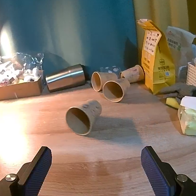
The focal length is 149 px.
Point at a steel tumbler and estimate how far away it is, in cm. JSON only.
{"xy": [65, 78], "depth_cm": 55.9}
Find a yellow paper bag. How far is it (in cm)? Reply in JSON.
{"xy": [157, 63], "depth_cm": 44.5}
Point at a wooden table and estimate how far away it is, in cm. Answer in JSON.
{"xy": [74, 191], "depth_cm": 22.8}
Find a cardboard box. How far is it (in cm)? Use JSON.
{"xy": [17, 90], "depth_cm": 53.6}
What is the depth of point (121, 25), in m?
0.549
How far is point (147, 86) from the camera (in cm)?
55.1
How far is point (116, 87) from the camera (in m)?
0.504
